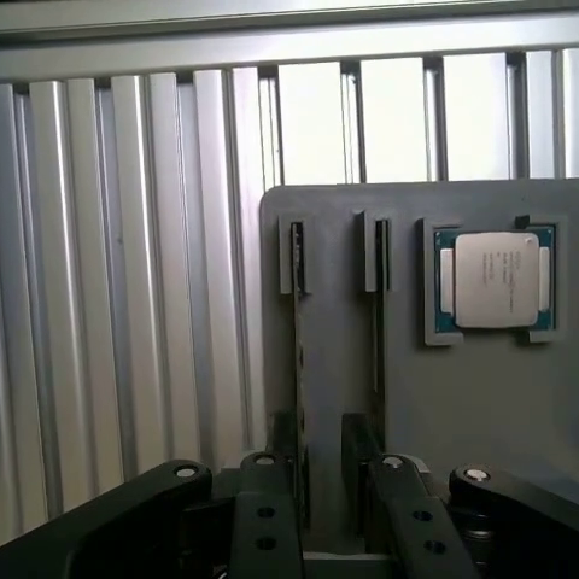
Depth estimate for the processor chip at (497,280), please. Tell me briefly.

20.9 cm, roughly.

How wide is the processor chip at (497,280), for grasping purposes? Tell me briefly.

Around 3.9 cm, I'd say.

